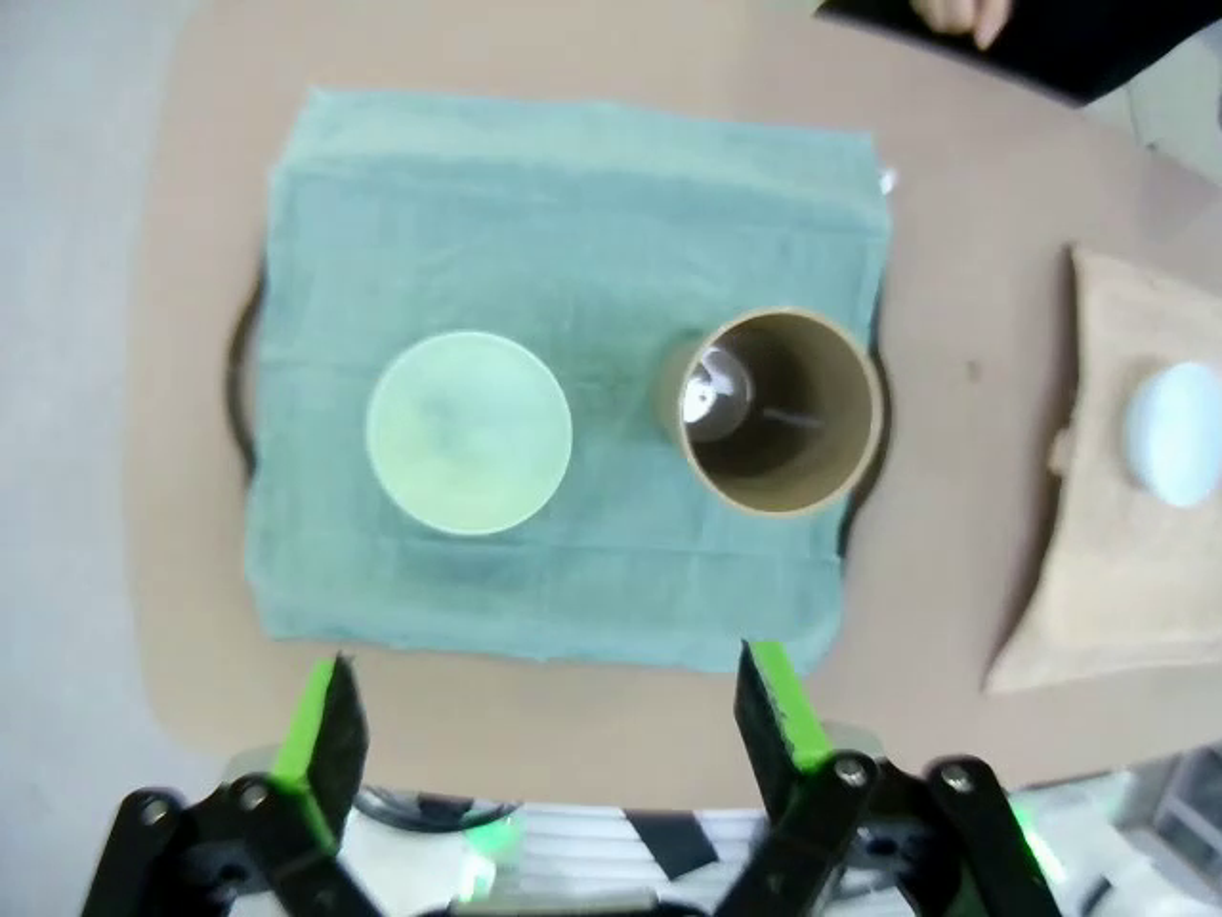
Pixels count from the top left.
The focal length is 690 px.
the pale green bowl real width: 11.7 cm
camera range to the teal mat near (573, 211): 40.3 cm
